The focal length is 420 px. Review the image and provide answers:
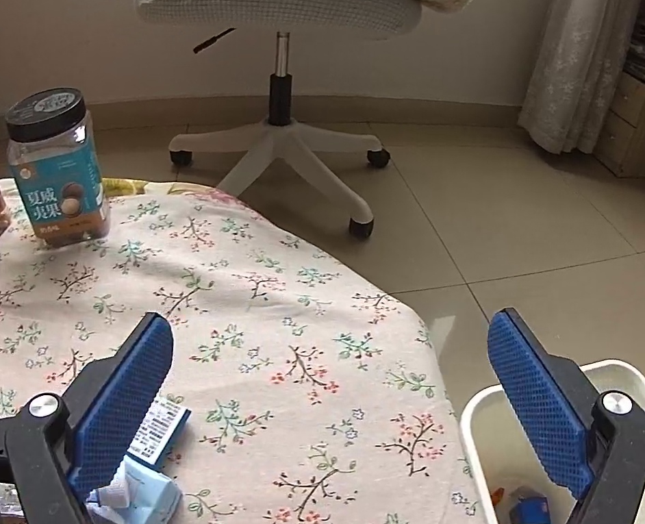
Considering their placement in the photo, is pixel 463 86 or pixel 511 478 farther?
pixel 463 86

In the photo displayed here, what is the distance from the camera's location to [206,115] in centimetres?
123.9

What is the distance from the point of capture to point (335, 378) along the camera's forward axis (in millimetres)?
342

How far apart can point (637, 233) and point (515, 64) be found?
0.74m

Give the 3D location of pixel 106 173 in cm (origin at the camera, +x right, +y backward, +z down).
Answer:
(-58.0, -100.7, -22.0)

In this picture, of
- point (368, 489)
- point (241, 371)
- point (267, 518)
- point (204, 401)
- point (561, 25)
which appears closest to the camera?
point (267, 518)

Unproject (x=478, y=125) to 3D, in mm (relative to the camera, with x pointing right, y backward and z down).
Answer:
(576, -1415, -490)

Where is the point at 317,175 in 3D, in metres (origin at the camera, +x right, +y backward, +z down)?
(-0.011, -0.881, -0.182)

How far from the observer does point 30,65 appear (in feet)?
3.21

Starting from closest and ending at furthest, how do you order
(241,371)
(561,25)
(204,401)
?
(204,401) → (241,371) → (561,25)

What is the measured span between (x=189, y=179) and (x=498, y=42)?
1.12 meters

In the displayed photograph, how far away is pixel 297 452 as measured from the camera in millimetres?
292

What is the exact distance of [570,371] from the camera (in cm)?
8.4

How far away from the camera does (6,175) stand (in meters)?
0.94

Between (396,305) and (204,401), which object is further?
(396,305)

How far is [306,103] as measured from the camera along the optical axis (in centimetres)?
127.9

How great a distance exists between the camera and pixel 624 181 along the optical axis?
1243 mm

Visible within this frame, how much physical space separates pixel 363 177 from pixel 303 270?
0.66m

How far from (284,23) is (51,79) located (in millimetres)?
954

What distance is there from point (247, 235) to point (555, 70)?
1167 millimetres

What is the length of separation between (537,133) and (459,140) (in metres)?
0.28

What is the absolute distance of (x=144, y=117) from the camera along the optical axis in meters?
1.20

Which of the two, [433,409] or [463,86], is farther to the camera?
[463,86]
